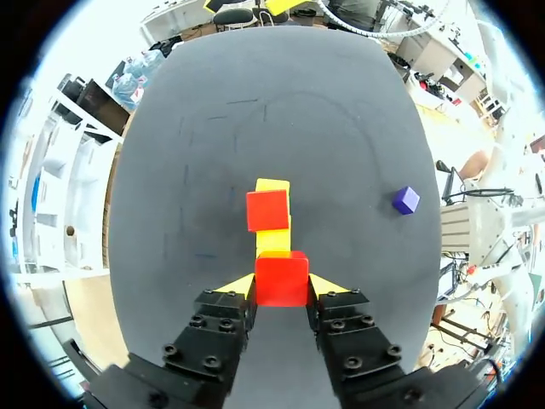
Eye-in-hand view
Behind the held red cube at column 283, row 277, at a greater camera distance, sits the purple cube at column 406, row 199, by 119 mm.
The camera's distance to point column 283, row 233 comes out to 157 mm.
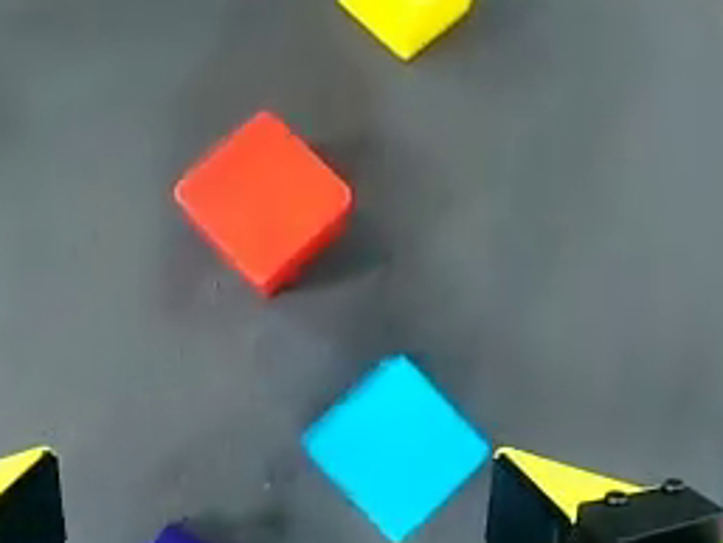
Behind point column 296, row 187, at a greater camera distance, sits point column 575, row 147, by 43 mm.
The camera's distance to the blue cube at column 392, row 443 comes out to 124 mm.
